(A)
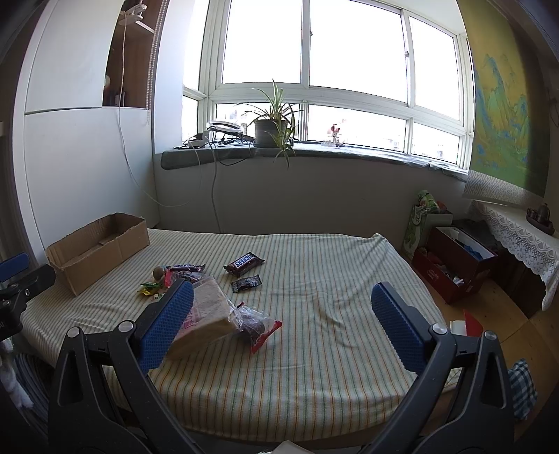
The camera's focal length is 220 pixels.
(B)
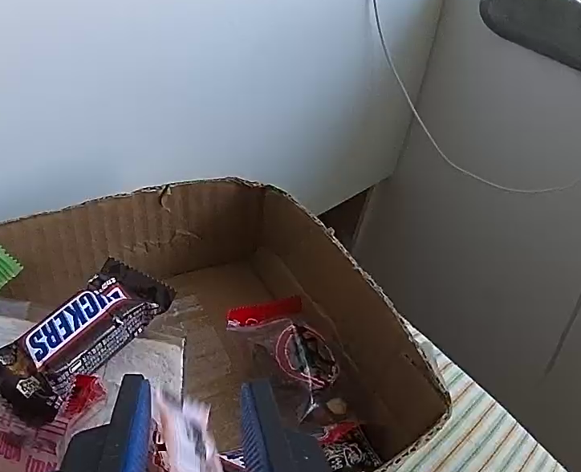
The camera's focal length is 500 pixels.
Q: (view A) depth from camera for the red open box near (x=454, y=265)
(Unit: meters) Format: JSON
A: {"result_m": 0.613}
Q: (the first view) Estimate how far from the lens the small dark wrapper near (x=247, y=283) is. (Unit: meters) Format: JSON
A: {"result_m": 0.350}
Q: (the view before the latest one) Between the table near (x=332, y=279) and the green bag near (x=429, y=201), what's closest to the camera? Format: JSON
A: {"result": "table"}
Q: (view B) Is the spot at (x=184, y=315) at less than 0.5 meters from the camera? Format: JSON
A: {"result": true}
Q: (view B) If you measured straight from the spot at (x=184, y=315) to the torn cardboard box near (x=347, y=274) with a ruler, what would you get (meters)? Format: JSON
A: {"result_m": 0.091}
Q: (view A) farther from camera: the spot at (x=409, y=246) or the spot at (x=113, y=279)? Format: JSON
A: {"result": "spot at (x=409, y=246)"}
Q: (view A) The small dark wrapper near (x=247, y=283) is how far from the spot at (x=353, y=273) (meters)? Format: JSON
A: {"result_m": 0.201}
